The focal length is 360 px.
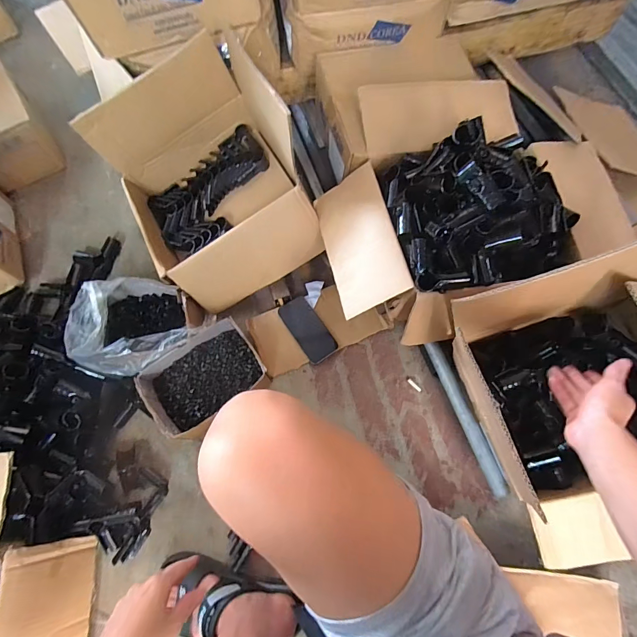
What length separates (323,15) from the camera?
696 mm

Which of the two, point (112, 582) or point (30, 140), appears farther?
point (30, 140)

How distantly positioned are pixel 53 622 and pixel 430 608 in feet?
1.939

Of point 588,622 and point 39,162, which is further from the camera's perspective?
point 39,162

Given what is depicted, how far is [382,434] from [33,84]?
1.329 meters

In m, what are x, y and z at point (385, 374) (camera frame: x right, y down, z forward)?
(0.143, 0.118, 0.757)

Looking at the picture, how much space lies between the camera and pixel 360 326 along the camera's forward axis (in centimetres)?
78.5

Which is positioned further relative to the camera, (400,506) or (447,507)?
(447,507)

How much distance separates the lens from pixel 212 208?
0.805 meters

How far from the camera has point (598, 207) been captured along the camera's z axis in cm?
67.9

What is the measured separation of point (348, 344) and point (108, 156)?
619 mm

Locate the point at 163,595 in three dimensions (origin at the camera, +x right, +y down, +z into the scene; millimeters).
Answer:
(-189, 337, 437)

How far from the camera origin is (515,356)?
0.669 m

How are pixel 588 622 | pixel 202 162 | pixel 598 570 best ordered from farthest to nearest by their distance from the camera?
pixel 202 162, pixel 598 570, pixel 588 622

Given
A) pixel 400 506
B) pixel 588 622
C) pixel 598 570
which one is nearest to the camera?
pixel 400 506

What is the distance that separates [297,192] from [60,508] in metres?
0.690

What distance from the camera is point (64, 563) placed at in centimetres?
58.2

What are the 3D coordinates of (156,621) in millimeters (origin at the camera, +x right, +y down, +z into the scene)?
(-180, 338, 399)

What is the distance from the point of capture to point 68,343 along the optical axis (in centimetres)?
65.5

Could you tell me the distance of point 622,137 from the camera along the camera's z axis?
98.3cm

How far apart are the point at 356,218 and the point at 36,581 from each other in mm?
777

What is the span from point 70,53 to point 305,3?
2.328ft

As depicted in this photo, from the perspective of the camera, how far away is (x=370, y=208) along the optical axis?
0.639 meters
